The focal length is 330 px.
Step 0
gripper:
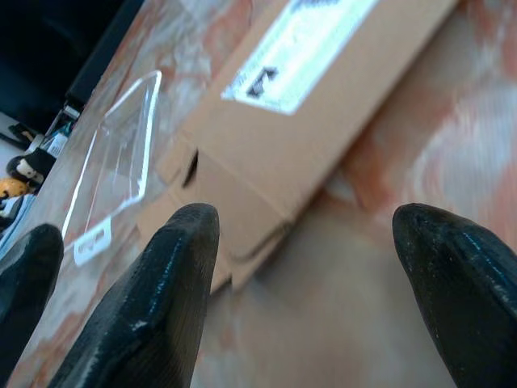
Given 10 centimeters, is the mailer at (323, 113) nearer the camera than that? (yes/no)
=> No
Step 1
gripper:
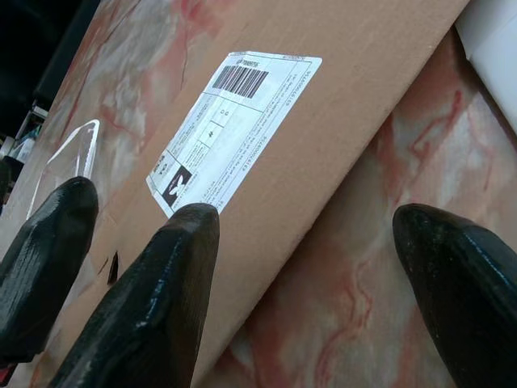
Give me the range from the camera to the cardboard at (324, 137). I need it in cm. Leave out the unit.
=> 11.5
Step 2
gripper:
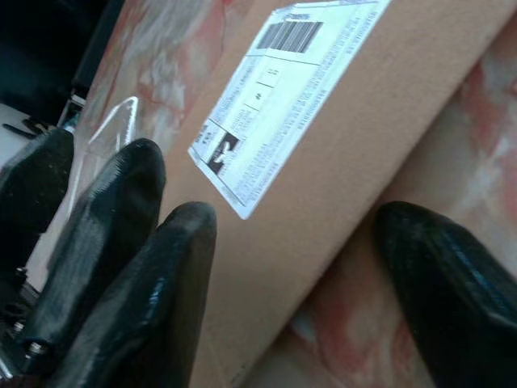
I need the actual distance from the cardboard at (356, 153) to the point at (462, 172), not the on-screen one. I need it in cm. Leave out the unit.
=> 2.8
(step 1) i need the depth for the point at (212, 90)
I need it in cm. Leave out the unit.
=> 18.4
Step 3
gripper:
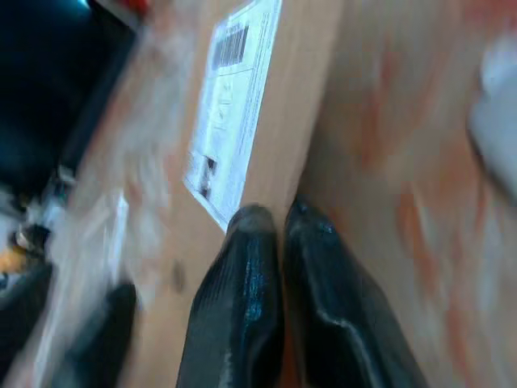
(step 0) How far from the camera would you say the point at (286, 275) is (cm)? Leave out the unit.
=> 12.8
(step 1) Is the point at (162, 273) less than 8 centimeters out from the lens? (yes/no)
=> Yes
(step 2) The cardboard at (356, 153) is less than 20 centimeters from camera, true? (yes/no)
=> Yes
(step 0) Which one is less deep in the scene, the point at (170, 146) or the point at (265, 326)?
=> point at (265, 326)
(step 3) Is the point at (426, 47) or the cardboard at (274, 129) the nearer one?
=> cardboard at (274, 129)
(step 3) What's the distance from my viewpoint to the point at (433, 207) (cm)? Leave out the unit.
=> 11.4
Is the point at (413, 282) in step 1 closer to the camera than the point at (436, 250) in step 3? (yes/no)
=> Yes
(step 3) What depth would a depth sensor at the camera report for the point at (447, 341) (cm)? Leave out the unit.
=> 9.7
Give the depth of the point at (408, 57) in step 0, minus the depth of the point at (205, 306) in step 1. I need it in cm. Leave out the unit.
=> 4.8
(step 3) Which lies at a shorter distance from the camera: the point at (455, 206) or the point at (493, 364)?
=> point at (493, 364)
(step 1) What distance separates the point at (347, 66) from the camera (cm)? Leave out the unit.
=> 12.0
